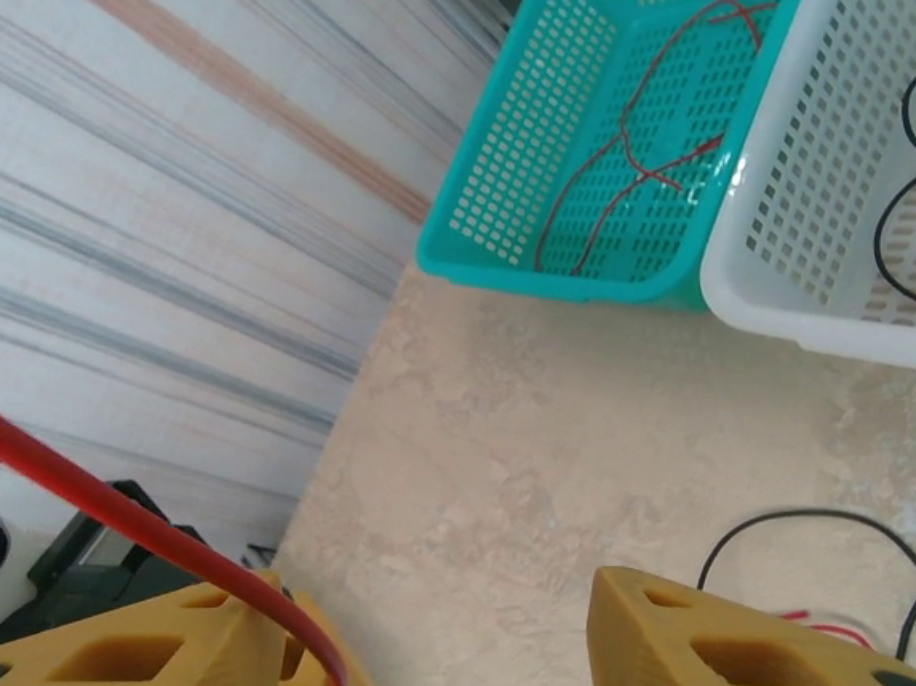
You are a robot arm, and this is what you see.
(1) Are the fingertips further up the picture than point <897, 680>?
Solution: Yes.
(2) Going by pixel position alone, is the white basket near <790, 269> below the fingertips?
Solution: No.
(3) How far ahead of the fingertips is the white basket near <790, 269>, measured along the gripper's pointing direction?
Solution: 10.9 inches.
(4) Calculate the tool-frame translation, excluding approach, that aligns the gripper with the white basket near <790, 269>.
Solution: Right 7.8 inches; down 1.4 inches.
